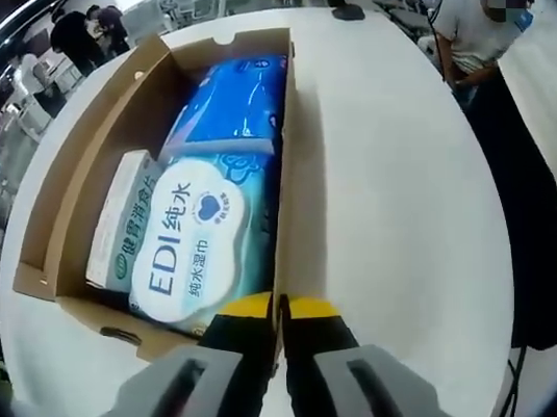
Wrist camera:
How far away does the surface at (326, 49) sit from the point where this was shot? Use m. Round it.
Somewhere near 0.31 meters.
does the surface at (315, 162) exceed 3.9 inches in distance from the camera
yes
